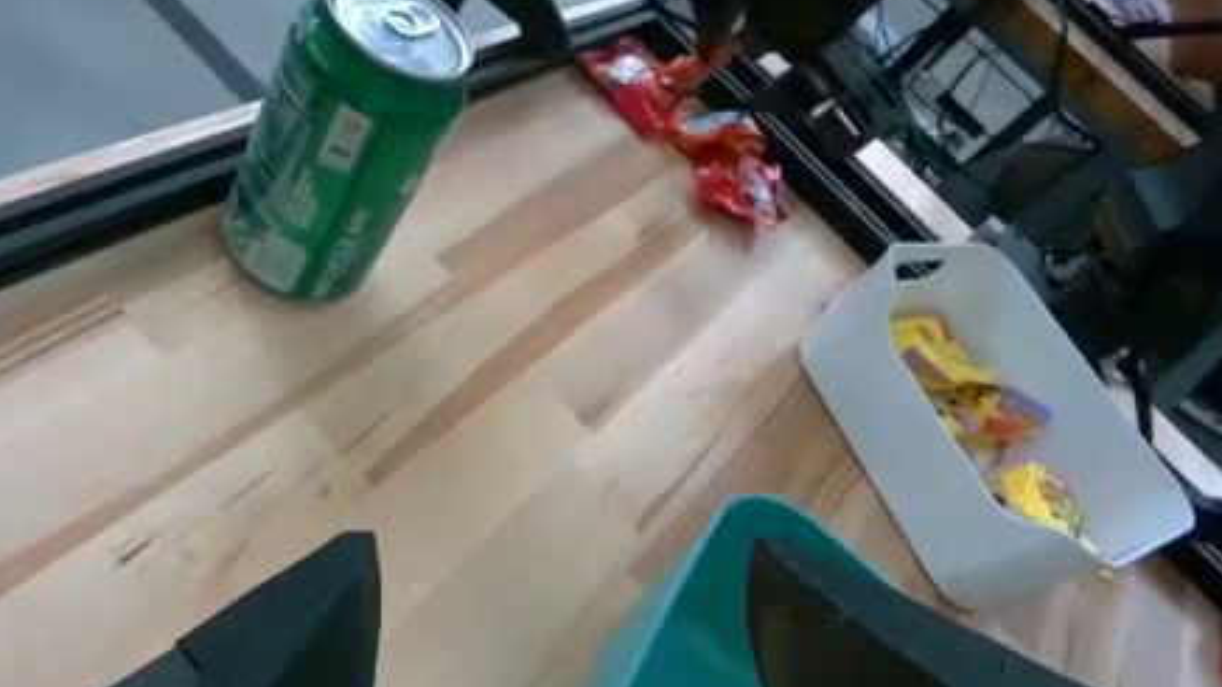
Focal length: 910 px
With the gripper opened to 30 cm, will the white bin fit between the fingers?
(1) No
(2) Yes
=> (2)
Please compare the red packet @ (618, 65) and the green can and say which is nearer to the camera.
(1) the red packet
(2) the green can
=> (2)
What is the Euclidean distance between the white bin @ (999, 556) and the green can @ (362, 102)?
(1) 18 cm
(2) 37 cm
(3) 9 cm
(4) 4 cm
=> (2)
